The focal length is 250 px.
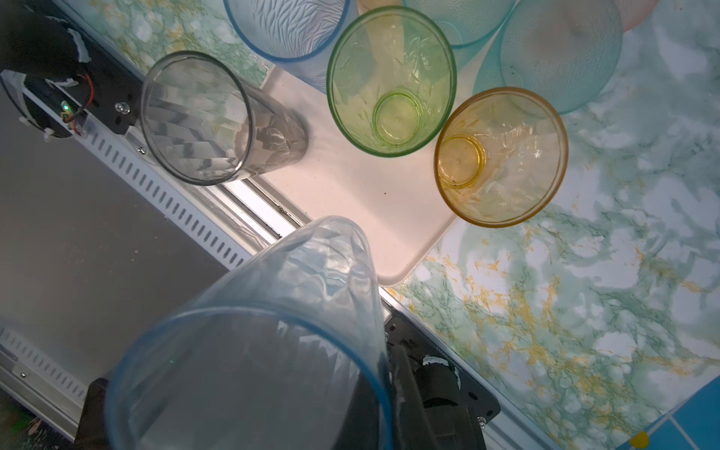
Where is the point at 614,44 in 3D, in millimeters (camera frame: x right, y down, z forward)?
(156, -109, 168)

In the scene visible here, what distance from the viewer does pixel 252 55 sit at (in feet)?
0.976

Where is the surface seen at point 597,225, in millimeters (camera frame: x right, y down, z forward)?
(259, 8, 302)

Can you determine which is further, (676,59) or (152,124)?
(676,59)

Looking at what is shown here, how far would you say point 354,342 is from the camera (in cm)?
8.5

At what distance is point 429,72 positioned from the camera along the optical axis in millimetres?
166

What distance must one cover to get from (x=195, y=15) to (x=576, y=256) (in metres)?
0.530

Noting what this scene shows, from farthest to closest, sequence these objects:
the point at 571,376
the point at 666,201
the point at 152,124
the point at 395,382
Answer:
the point at 571,376
the point at 666,201
the point at 152,124
the point at 395,382

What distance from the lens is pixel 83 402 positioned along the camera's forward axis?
1.314ft

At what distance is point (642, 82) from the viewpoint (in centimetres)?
27.1

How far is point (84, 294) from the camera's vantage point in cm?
37.6

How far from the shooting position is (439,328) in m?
0.344

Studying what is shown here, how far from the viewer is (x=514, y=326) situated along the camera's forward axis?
33.4 cm

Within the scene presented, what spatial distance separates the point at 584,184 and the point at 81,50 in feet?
1.986

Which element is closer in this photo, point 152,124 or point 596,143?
point 152,124

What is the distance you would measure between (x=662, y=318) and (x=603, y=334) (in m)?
0.070

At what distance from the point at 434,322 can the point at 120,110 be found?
1.561 feet

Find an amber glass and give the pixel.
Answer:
(503, 156)
